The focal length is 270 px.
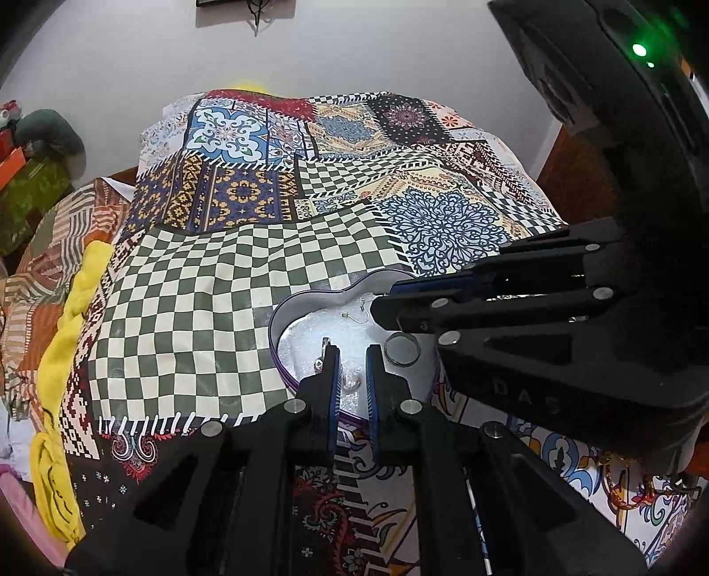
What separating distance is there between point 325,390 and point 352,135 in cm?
53.1

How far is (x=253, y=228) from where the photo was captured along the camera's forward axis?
0.248 m

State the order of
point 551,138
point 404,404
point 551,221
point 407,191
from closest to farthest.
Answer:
point 404,404 < point 407,191 < point 551,221 < point 551,138

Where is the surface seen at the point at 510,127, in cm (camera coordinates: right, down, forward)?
(104.3, -106.8, 138.8)

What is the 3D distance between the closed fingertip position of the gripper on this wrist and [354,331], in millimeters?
31

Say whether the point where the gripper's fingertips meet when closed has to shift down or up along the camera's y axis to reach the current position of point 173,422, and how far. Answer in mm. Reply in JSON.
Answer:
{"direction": "down", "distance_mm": 49}

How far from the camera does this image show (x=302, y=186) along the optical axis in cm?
33.8

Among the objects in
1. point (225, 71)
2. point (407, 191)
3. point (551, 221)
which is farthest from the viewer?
point (225, 71)

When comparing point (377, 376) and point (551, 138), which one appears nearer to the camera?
point (377, 376)

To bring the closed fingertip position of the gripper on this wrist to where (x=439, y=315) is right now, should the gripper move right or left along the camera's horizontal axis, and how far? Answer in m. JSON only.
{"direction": "right", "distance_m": 0.030}

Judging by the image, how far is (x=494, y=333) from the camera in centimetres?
7.0

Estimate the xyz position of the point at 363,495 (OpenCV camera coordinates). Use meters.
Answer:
(0.004, 0.111, 0.113)

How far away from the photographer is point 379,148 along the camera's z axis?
43.4 cm

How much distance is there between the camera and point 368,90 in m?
1.067

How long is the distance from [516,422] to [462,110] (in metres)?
1.658

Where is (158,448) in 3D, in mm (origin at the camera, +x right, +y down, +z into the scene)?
(-121, 100, 111)

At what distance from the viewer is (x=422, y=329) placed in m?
0.111

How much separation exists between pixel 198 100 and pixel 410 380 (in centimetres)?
54.2

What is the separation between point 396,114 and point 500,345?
0.655 meters

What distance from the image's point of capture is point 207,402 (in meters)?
0.138

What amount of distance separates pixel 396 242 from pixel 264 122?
1.139 ft

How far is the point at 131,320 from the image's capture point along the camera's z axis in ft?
0.483

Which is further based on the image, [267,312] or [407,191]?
[407,191]

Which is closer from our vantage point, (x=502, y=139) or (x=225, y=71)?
(x=225, y=71)

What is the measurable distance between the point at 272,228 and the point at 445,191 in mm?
197

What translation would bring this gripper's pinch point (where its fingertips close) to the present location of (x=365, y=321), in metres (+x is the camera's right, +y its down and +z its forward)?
(0.007, -0.013, 0.035)

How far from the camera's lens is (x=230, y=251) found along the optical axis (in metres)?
0.210
